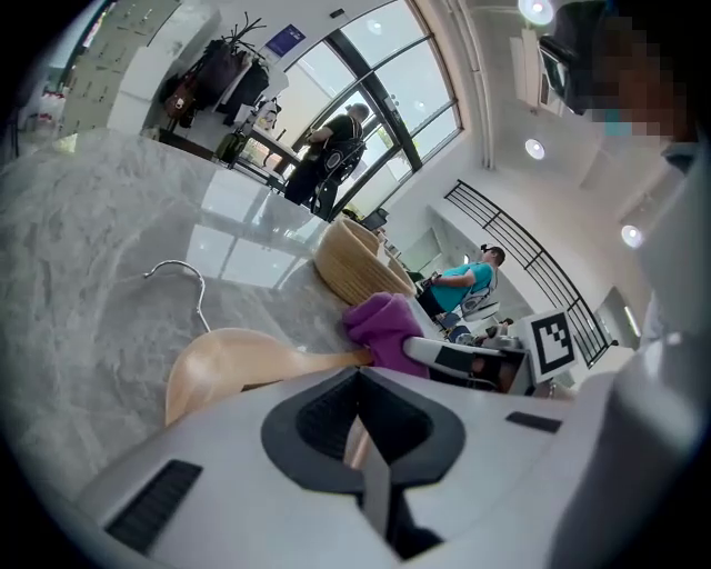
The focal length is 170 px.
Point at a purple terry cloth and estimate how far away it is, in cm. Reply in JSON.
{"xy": [381, 322], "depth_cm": 19.5}
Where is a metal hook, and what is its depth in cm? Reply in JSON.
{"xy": [198, 309], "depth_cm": 10.3}
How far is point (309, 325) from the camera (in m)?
0.189
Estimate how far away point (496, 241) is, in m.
3.434
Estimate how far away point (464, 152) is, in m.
3.360
